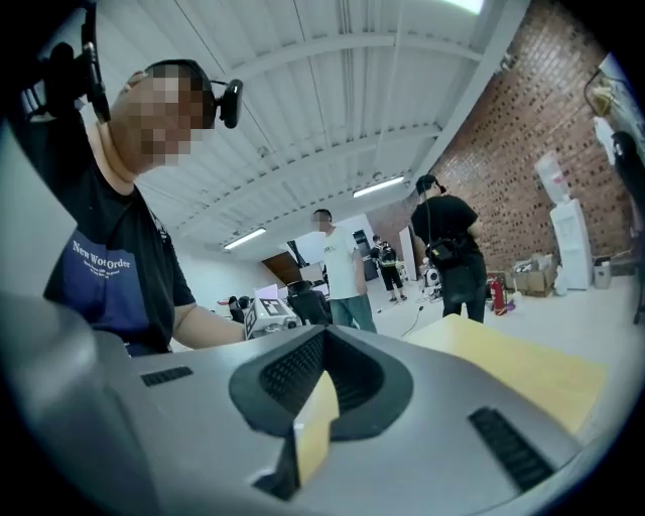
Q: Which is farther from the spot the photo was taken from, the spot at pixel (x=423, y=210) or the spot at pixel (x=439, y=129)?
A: The spot at pixel (x=439, y=129).
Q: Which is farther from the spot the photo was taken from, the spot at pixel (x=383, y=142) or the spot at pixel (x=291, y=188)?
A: The spot at pixel (x=291, y=188).
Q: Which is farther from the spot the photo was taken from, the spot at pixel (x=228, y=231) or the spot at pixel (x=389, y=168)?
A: The spot at pixel (x=228, y=231).
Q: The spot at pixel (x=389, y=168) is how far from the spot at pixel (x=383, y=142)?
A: 1.26 m.
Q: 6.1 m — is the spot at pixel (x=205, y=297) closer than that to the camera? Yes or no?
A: Yes.
